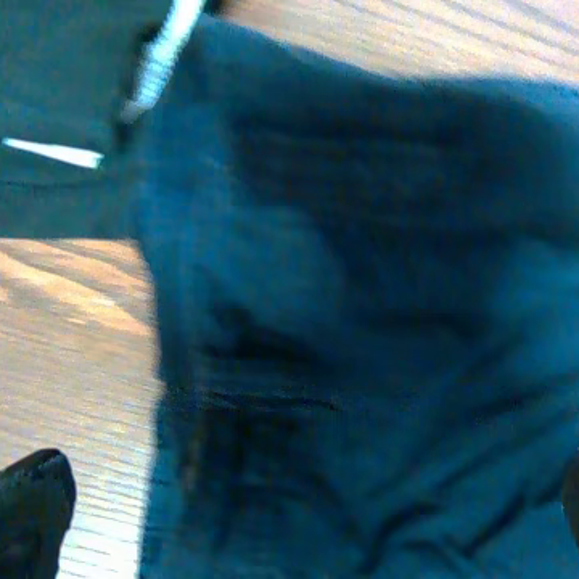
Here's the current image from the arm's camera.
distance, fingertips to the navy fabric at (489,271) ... 16.4 centimeters
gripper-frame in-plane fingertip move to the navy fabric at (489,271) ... right: 7.6 centimeters / down: 2.3 centimeters
